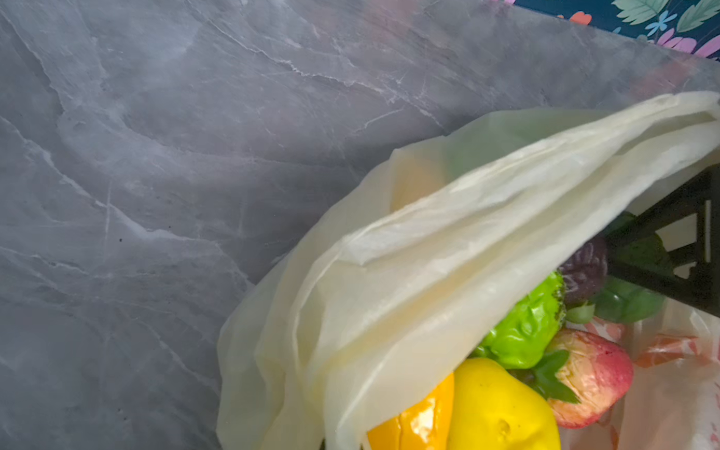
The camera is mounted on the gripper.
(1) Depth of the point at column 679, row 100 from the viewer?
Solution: 0.141 m
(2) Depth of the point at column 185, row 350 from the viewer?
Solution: 0.163 m
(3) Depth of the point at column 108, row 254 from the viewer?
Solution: 0.171 m
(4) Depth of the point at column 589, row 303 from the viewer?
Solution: 0.206 m
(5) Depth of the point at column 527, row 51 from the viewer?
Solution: 0.391 m
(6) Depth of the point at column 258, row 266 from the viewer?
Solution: 0.194 m
